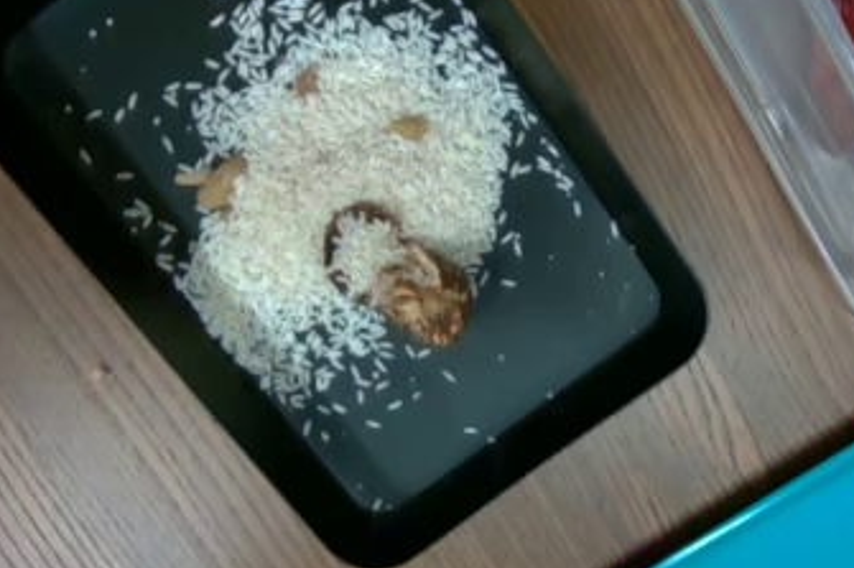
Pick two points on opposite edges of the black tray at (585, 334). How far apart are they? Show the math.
Actual size ≈ 19.8 cm
Edges: (126, 308), (516, 16)
Apparent size = √((516 - 126)² + (308 - 16)²) = 487 px
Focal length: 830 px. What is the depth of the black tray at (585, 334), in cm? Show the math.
Distance = focal length · actual size / apparent size = 830 · 19.8 / 487 = 33.7 cm
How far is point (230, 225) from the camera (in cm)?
34.1
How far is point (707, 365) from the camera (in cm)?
37.5
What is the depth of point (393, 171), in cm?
34.0
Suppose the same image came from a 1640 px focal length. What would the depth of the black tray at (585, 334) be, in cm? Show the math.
Distance = focal length · actual size / apparent size = 1640 · 19.8 / 487 = 66.7 cm
